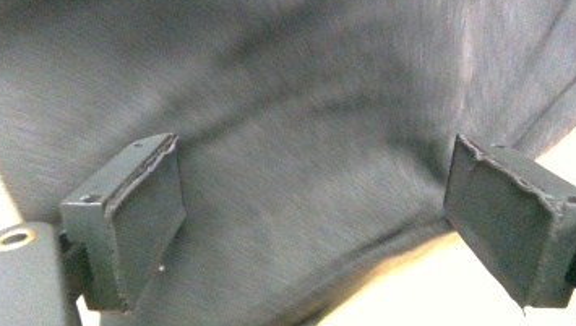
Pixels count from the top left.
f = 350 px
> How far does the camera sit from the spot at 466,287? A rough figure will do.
Approximately 11 cm.
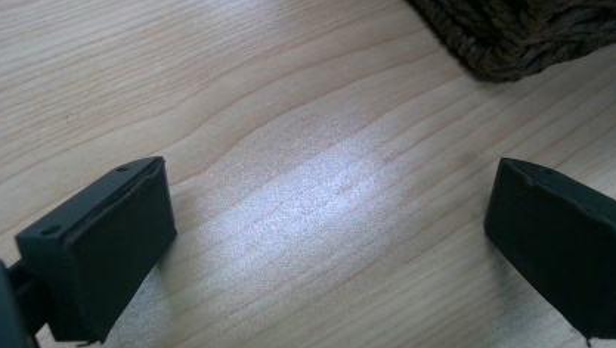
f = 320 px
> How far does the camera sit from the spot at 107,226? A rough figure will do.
Approximately 6 cm.
